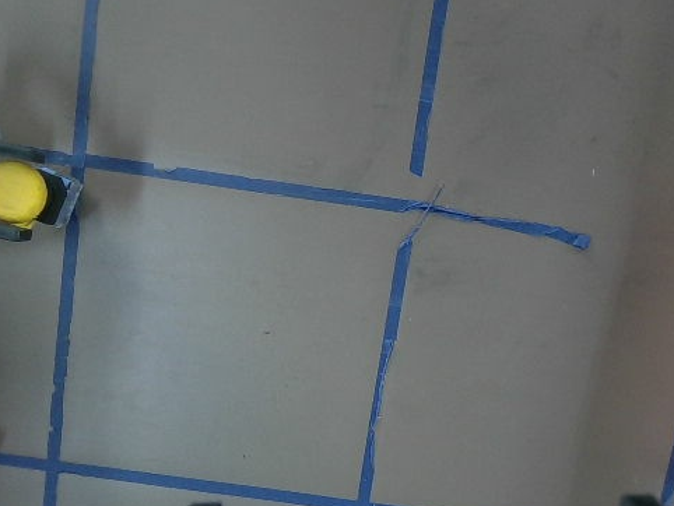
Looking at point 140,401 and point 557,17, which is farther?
point 140,401

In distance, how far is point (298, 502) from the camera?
0.500 metres

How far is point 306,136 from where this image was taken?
47.1cm

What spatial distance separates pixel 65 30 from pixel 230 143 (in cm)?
13.8

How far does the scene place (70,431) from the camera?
0.502 m

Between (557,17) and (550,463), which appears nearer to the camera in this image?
(557,17)

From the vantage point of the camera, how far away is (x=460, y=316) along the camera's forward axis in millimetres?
479

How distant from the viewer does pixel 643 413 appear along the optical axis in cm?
48.0

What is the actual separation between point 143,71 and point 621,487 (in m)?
0.473

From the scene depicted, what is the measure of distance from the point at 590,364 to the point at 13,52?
0.475 m

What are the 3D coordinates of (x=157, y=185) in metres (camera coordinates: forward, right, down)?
(0.479, -0.130, -0.049)

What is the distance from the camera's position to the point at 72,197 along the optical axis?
454mm

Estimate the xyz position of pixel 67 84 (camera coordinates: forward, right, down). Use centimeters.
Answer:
(47.4, -19.0, -11.9)

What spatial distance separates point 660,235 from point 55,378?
1.523 feet

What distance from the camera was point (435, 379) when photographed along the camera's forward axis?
0.485 m

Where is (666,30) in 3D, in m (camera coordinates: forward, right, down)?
(0.451, 0.231, -0.157)

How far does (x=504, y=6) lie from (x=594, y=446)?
0.333 meters

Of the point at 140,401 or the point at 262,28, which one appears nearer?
the point at 262,28

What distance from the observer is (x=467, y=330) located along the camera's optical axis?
480mm

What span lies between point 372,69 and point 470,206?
0.120 meters

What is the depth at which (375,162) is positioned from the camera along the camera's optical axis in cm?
47.0
